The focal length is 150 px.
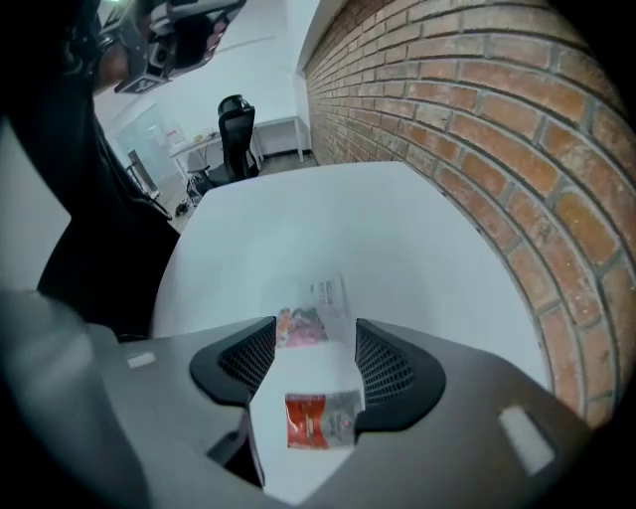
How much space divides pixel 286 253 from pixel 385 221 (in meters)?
0.168

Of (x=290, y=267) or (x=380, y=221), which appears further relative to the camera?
(x=380, y=221)

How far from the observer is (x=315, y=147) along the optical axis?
1999mm

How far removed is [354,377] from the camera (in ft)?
0.385

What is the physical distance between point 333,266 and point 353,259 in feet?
0.095

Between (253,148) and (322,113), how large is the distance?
1.610 meters

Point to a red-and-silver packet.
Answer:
[321, 421]

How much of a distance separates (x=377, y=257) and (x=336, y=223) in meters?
0.087

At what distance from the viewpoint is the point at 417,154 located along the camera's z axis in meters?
0.321

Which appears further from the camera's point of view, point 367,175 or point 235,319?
point 367,175

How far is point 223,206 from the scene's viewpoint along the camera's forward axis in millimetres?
302

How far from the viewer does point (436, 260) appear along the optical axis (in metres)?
0.184

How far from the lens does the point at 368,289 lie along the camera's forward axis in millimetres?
171

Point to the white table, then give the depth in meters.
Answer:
[297,219], 0.252 meters

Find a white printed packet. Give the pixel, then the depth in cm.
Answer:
(329,293), 17.1 cm

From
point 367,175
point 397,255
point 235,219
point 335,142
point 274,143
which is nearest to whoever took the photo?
point 397,255

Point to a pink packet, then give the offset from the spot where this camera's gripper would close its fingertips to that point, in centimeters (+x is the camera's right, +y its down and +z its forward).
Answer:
(301, 325), offset (-1.0, 2.7, 4.5)

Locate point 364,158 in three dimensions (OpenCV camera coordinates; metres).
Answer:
(0.226, -0.446, 0.639)

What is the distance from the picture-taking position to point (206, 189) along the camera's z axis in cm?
122.7

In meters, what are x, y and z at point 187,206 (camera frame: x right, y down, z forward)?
(-1.934, -0.668, 1.772)

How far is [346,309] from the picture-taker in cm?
15.9
